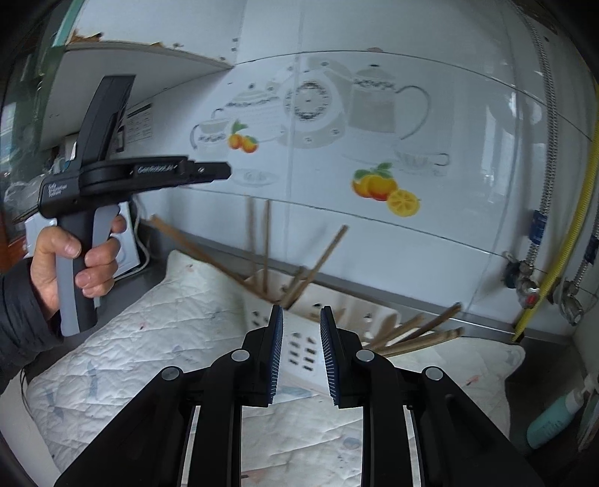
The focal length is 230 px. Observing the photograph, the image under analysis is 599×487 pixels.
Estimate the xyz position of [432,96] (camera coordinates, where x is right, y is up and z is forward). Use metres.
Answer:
(0.174, 0.207, 0.209)

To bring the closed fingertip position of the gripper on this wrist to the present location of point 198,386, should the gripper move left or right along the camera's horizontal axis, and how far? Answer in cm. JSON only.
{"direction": "left", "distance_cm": 3.4}

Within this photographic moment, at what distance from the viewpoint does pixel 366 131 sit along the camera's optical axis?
10.64 inches

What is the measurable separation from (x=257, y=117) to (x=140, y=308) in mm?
444

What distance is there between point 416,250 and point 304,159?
0.212 m

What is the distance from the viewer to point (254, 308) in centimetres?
28.6

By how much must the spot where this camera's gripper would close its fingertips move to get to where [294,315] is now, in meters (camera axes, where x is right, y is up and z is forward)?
(-0.006, -0.031, 0.121)

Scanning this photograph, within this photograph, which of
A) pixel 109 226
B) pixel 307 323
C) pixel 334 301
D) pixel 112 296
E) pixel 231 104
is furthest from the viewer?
pixel 112 296

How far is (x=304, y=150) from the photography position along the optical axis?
318 millimetres

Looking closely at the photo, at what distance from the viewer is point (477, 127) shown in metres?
0.197

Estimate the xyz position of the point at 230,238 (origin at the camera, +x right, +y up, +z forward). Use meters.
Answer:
(-0.137, 0.033, 0.449)

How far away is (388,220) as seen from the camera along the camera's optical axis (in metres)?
0.307

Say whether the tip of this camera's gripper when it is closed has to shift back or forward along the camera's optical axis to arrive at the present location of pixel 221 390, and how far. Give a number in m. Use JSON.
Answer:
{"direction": "back", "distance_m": 0.071}

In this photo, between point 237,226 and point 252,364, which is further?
point 237,226

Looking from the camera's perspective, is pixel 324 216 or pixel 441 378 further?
pixel 324 216

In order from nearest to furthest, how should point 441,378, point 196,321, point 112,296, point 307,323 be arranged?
point 441,378 → point 307,323 → point 196,321 → point 112,296

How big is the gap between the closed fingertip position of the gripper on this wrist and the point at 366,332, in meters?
0.187

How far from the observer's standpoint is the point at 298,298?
31.5 cm

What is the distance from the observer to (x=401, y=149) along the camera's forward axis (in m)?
0.260

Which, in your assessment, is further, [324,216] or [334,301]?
[324,216]

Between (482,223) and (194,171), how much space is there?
35.2 centimetres

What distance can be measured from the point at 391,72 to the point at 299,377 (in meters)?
0.441

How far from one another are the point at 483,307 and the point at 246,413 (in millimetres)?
394

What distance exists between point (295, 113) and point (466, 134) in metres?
0.247

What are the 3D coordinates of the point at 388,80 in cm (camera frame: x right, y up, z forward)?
(11.9, 23.2, 22.5)

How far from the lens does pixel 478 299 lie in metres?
0.281

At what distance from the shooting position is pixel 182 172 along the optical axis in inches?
5.87
